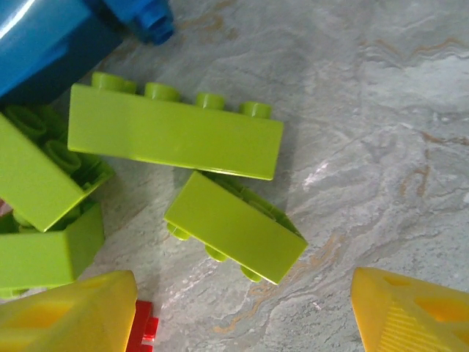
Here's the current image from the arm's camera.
Prompt: If the image were spun a whole turn in its own plane, would the long lime brick near (176,136) lie to the left or right of the blue brick near (51,44)? Return JSON.
Response: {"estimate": "right"}

Prompt: After rotating the frame by 180°, which direction from the red brick near (144,331), left or right, would you look to find the blue brick near (51,44)? Return JSON.
Response: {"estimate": "right"}

Prompt: A tray lid slides in from the camera's right side. Which is hidden last: the red brick near (144,331) or the short lime brick near (234,235)? Return JSON.
Response: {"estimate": "the red brick"}

Prompt: If each object's y is its pixel distance from the top edge of the image, which is farther from zero, the short lime brick near (234,235) or the blue brick near (51,44)? Return JSON.
Response: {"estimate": "the short lime brick"}

